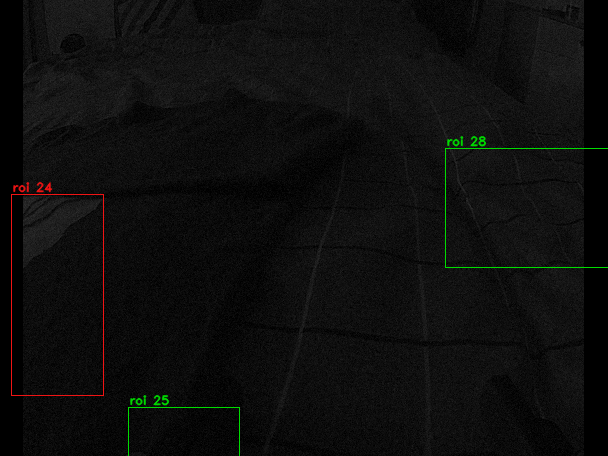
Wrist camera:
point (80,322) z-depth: 0.142m
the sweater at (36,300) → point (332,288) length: 0.141m
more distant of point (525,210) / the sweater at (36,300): Point (525,210)
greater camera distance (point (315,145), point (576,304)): Point (315,145)
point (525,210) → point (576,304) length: 0.088m
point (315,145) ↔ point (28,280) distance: 0.217m
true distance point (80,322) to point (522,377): 0.178m
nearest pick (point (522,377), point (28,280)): Point (522,377)
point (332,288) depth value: 0.167m
